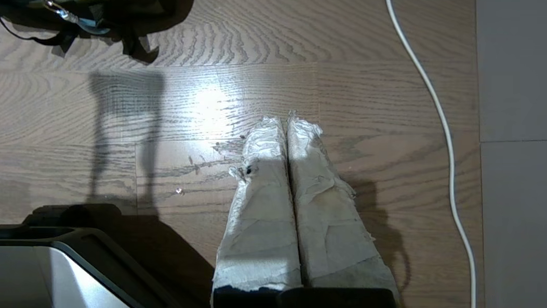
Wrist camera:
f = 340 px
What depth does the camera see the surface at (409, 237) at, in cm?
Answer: 59.2 centimetres
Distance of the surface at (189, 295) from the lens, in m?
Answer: 0.589 metres
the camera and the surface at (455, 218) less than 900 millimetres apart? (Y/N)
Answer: Y
